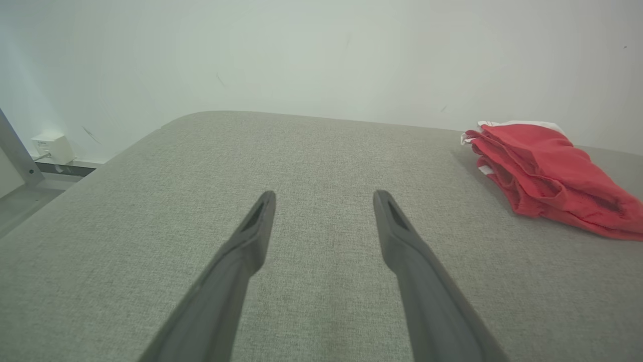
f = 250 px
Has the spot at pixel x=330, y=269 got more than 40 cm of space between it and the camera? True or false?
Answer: false
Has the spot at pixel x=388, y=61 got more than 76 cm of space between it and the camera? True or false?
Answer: false
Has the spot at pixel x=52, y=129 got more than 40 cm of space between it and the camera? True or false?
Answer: true
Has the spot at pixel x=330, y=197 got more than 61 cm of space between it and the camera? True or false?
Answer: false
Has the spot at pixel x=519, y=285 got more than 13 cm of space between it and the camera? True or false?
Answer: true
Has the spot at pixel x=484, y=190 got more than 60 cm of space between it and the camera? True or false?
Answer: false
